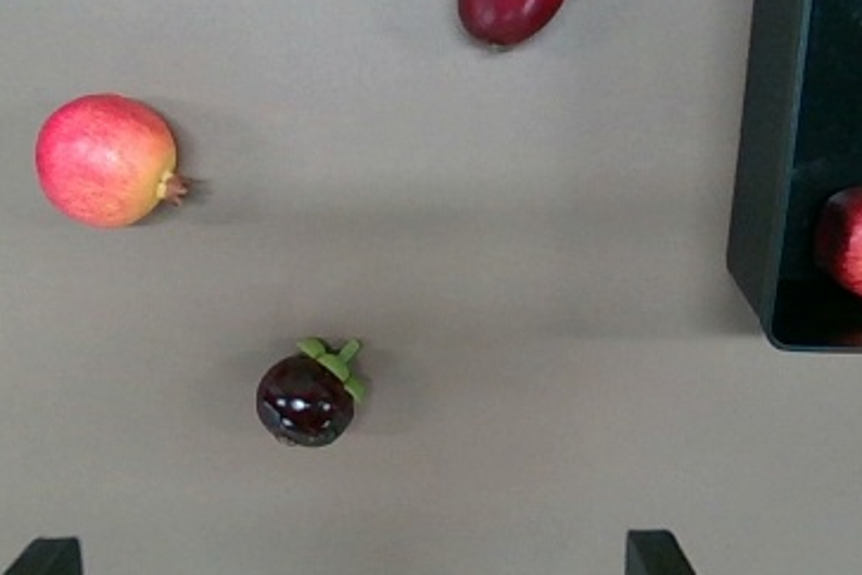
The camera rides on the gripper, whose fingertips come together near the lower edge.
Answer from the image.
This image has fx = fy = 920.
<question>Left or right of the gripper: the box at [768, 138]?
(a) right
(b) left</question>
<answer>a</answer>
<question>Is the box beyond where the jaws end up after a 70 cm advance along their pointing direction?
(a) No
(b) Yes</question>
<answer>a</answer>
<question>Gripper-frame vertical error to the box?
(a) 7.0 cm up
(b) 7.0 cm down</question>
<answer>a</answer>
